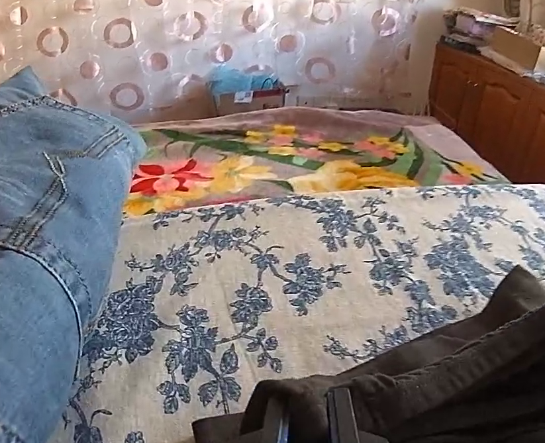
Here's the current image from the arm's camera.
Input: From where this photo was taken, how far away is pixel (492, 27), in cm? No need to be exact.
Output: 162 cm
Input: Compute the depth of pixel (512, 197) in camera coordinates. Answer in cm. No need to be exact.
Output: 36 cm
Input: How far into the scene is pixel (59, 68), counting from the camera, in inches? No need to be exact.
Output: 65 in
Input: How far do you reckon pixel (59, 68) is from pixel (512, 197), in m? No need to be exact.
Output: 1.93 m
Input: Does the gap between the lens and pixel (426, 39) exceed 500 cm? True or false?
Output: false
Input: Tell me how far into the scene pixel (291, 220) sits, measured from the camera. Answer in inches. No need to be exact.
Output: 12 in
